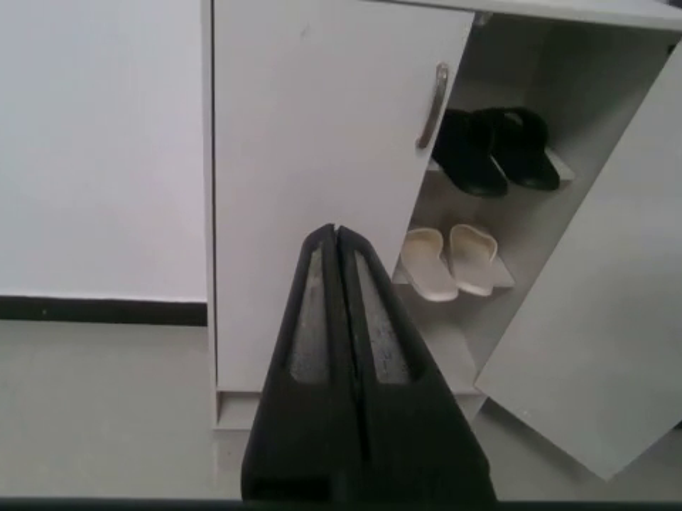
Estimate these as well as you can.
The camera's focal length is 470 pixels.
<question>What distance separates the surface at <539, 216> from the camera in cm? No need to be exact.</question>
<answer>72cm.</answer>
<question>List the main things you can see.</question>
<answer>White cabinet, dark slippers, pale slippers, metal handle, black gripper</answer>
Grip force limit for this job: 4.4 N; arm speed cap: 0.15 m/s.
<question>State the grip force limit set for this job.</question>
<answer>The grip force limit is 4.4 N.</answer>
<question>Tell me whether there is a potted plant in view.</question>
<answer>No, there is no potted plant in view.</answer>
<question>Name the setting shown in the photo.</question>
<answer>Indoors, by a white shoe cabinet</answer>
